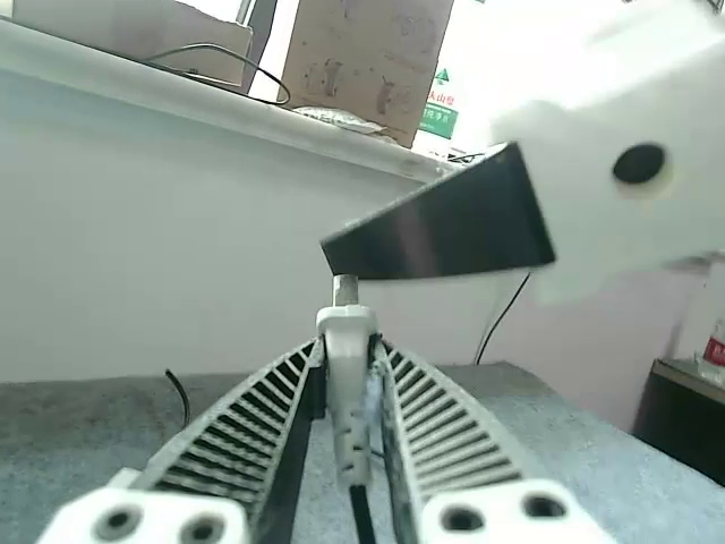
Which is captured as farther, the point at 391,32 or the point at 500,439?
the point at 391,32

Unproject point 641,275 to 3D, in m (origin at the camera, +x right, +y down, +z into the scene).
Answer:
(0.504, 0.006, 0.927)

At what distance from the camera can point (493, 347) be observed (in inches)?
30.02

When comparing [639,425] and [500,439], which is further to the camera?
[639,425]

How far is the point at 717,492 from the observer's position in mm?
529

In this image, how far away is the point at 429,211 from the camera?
0.11 metres

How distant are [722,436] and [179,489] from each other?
122.9 centimetres

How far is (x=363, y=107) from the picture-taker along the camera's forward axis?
0.50 metres

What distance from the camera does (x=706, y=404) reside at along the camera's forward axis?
1.07 metres

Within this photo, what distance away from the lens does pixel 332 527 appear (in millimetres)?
341

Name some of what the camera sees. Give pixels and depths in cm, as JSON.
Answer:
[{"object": "white plug", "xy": [349, 380], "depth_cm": 12.5}]

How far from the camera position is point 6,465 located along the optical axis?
322 mm

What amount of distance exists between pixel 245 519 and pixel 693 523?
1.749 ft

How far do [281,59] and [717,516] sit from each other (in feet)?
1.91

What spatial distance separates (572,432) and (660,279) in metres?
0.52

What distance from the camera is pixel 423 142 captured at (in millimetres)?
580

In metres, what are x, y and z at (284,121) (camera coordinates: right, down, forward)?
(-0.065, -0.127, 0.431)

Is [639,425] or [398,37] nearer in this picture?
[398,37]
